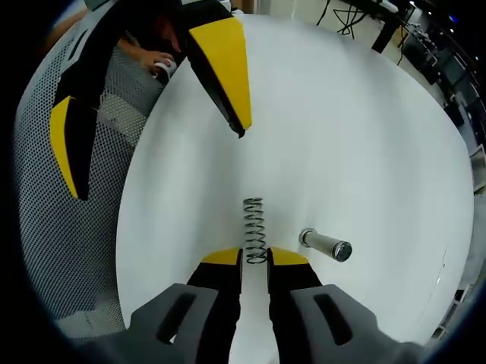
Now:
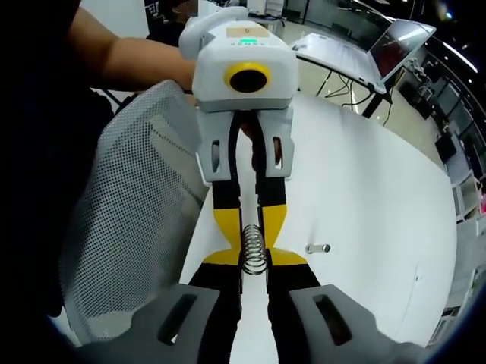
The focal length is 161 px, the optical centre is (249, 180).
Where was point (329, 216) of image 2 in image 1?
[346, 174]
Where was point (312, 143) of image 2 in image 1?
[305, 64]
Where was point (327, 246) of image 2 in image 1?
[349, 247]
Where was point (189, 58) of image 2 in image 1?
out of view
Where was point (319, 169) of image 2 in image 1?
[320, 96]
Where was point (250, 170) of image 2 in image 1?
[199, 103]
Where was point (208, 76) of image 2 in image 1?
out of view
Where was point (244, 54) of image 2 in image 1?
out of view
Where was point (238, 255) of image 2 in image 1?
on the gripper
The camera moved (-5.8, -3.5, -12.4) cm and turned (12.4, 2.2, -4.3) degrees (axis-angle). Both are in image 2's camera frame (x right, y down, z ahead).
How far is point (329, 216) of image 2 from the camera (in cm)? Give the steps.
In image 1: (346, 174)
Lens distortion: too large to triangulate
Depth ≈ 26.3 cm
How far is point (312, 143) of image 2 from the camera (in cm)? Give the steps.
In image 1: (305, 64)
Lens distortion: too large to triangulate
Depth ≈ 33.1 cm
